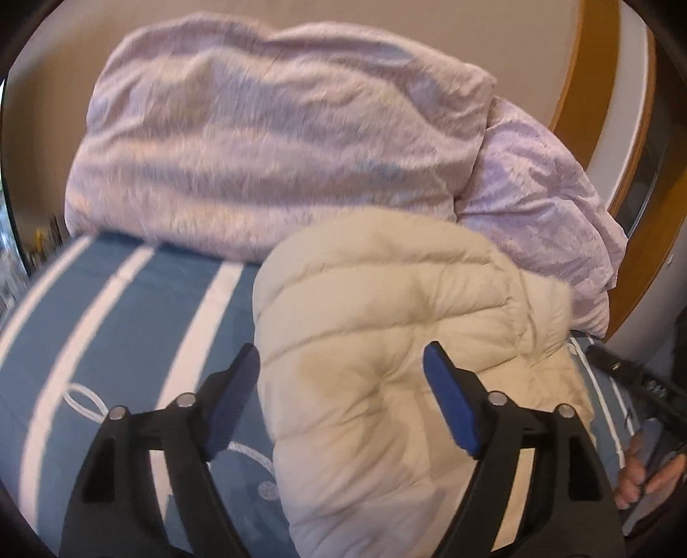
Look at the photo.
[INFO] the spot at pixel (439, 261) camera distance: 0.204 m
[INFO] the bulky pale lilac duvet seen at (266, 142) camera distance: 0.273 m
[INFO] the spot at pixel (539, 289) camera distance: 0.242 m
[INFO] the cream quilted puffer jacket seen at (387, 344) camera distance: 0.153 m
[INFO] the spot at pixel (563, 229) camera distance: 0.318 m
